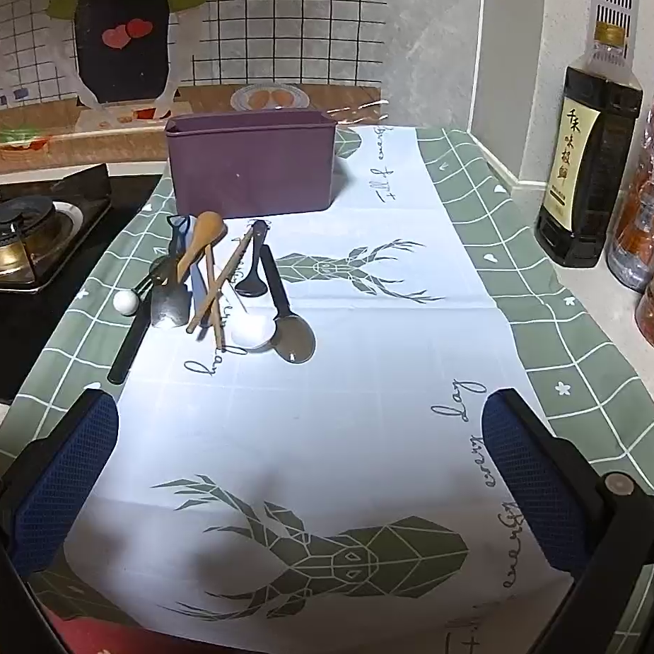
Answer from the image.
- To crop this photo so the wooden spoon located at 209,226 stays in but the soy sauce bottle located at 602,102 is cut off, which side should I trim from, right or left?
= right
- In a swap of the wooden spoon located at 209,226 and the soy sauce bottle located at 602,102, is the wooden spoon located at 209,226's trip across the image toward the right or left?
= right
- If a horizontal line swept up the image from its bottom edge, which would it touch first, the soy sauce bottle located at 602,102 or the wooden spoon located at 209,226?
= the wooden spoon
